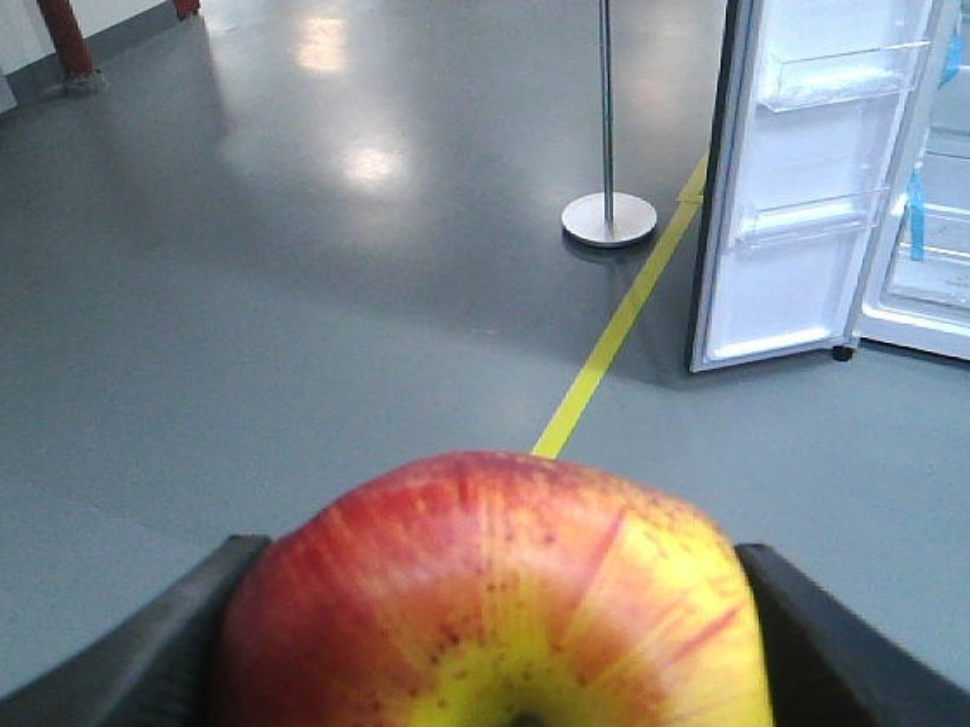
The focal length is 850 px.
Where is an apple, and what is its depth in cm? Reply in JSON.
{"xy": [503, 641], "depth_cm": 9.0}
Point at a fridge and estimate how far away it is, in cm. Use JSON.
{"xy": [880, 198], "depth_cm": 165.9}
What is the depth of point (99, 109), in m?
3.284
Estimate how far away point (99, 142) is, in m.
3.079
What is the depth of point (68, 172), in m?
2.913
